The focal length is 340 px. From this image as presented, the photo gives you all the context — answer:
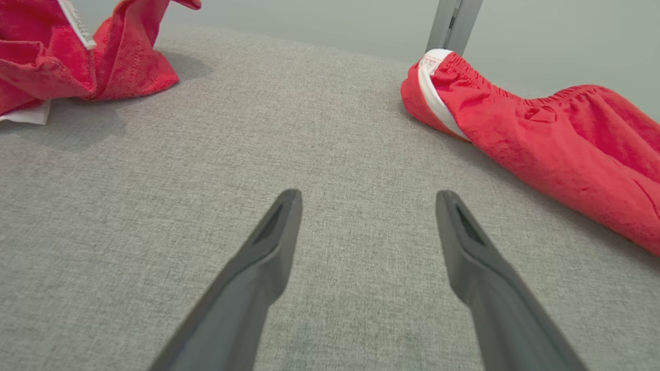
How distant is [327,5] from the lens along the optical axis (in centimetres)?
61.4

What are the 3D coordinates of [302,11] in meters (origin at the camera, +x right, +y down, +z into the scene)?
(-0.050, -0.329, 0.628)

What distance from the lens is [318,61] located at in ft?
1.12

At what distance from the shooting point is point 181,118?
0.24 metres

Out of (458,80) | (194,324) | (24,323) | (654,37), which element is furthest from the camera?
(654,37)

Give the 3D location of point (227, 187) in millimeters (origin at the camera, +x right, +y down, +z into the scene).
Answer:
(-59, 1, 200)

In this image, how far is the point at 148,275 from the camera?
0.525ft

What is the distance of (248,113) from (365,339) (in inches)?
6.96

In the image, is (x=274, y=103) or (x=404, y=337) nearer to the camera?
(x=404, y=337)

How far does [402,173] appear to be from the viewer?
0.22m

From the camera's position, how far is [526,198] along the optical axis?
214 millimetres

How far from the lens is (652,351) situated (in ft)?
0.49

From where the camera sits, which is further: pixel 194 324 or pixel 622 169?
pixel 622 169

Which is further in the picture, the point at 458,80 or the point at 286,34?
the point at 286,34

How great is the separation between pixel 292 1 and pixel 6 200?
0.57 metres

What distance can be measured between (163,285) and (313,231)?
0.245ft

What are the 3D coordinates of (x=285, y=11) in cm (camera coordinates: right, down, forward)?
(-8.3, -32.8, 63.2)

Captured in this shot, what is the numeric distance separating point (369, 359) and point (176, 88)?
0.24 metres

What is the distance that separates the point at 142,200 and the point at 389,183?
0.469 feet

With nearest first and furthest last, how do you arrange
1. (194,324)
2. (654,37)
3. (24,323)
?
(194,324)
(24,323)
(654,37)

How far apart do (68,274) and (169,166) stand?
0.248 feet

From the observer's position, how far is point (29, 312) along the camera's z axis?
14.6cm

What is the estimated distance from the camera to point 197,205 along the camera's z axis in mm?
189
